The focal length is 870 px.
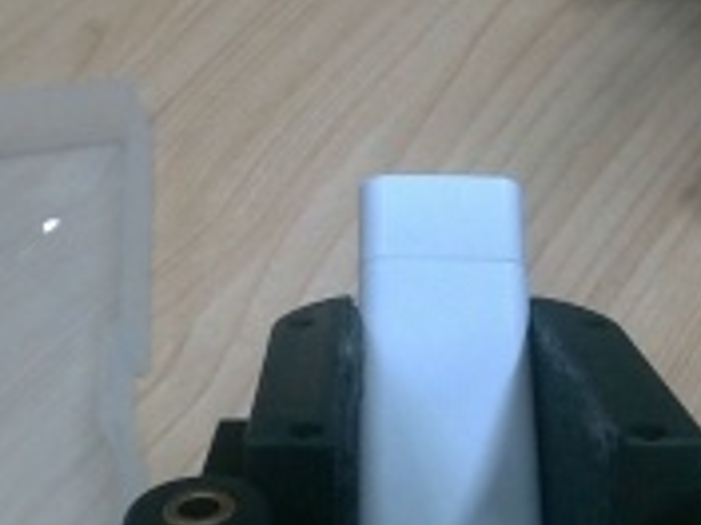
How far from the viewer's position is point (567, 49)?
0.241 m

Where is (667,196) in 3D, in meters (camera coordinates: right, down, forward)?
(0.076, -0.015, 0.208)

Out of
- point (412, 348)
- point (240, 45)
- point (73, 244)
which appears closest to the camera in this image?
point (412, 348)

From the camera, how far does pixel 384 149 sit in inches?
8.84

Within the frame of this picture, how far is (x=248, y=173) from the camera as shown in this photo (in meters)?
0.223

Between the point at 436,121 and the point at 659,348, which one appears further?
the point at 436,121

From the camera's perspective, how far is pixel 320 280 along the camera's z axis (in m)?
0.201

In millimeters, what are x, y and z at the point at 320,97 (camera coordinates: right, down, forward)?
(-8, -44, 237)

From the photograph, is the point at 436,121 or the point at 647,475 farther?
the point at 436,121

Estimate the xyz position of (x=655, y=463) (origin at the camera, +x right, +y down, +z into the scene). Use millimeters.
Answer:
(23, 15, 64)

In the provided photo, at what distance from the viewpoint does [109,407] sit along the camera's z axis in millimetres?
184

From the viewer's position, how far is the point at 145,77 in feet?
0.810

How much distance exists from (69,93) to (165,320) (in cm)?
7.4

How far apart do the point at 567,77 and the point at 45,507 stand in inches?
6.59

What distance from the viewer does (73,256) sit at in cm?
21.0

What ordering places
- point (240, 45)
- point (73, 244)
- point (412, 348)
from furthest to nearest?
point (240, 45) → point (73, 244) → point (412, 348)

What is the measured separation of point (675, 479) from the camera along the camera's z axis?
0.211ft

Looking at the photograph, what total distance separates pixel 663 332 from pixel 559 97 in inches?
2.92

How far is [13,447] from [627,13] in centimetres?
19.6

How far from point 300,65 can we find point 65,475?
128 mm

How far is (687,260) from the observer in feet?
0.647
